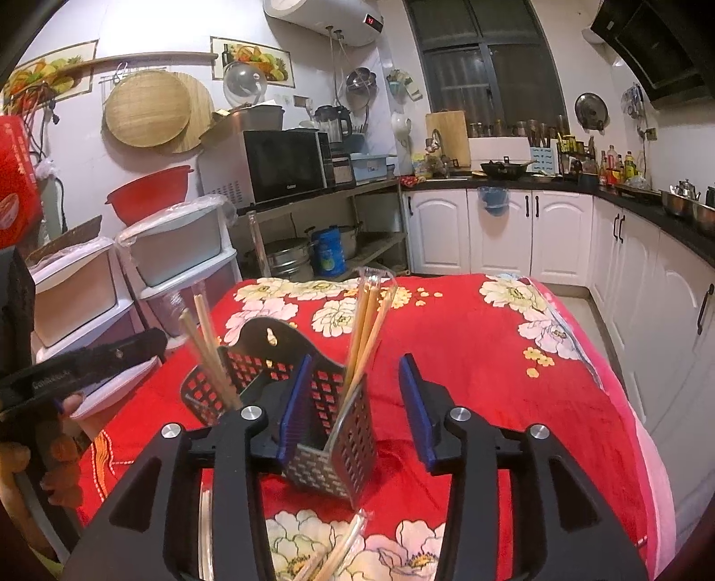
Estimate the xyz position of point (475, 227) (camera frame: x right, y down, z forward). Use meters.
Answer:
(0.741, -0.410, 1.550)

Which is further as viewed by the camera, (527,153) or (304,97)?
(527,153)

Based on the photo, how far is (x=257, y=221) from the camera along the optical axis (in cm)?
78.9

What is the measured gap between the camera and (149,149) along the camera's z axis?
70.4 cm

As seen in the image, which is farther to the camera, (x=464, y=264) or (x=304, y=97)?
(x=464, y=264)

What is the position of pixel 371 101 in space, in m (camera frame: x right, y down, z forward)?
(0.123, -1.451, 1.700)

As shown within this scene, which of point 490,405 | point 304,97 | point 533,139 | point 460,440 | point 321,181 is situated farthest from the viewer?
point 533,139

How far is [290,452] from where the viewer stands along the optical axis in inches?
2.66

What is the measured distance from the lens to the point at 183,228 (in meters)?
0.625

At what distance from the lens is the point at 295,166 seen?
93.8cm

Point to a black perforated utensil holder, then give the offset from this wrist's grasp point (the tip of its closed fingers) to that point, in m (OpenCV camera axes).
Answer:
(353, 416), offset (-0.002, 0.052, 0.056)

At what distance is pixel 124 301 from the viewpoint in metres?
0.522

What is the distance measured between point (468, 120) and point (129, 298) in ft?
7.980

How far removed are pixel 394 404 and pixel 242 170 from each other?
2.675 feet

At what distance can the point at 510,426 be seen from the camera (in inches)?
9.23

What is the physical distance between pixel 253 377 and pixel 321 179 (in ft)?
3.233

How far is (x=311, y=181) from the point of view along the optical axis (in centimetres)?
102.3

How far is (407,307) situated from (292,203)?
639 millimetres
